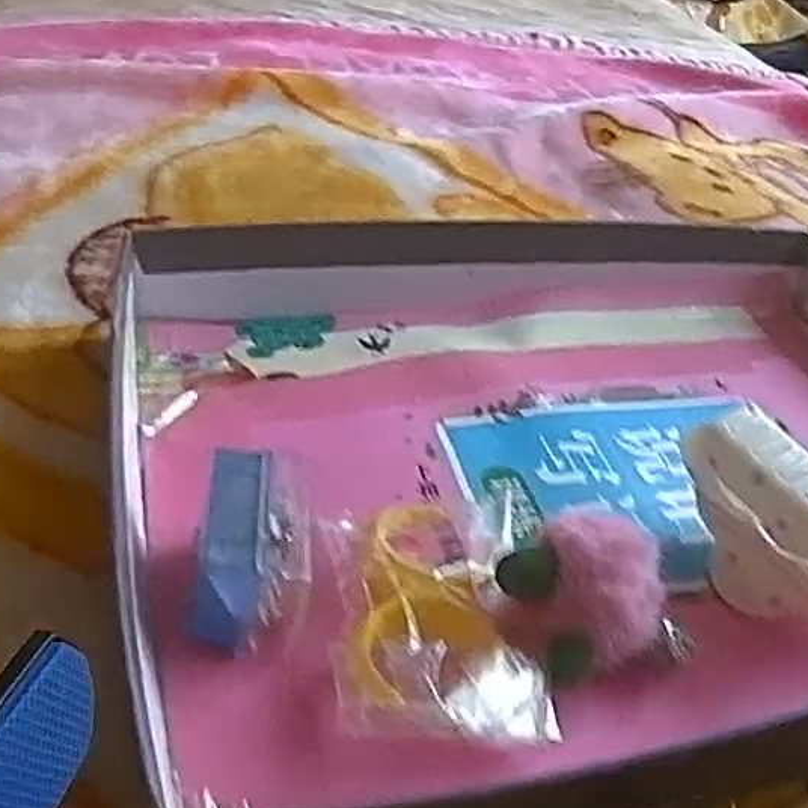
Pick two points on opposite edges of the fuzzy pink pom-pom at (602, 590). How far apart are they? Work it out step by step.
Actual size ≈ 4.0 cm
Endpoints: (602, 505), (602, 670)
Size in the image = 670 − 505 = 165 px
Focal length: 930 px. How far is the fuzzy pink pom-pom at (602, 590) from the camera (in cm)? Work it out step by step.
Depth = focal length × actual size ÷ size in the image = 930 × 4.0 ÷ 165 = 22.5 cm
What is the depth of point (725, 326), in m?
0.39
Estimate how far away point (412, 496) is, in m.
0.27
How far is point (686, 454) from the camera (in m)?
0.26
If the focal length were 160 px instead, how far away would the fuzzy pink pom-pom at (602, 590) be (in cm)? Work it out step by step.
Depth = focal length × actual size ÷ size in the image = 160 × 4.0 ÷ 165 = 3.9 cm
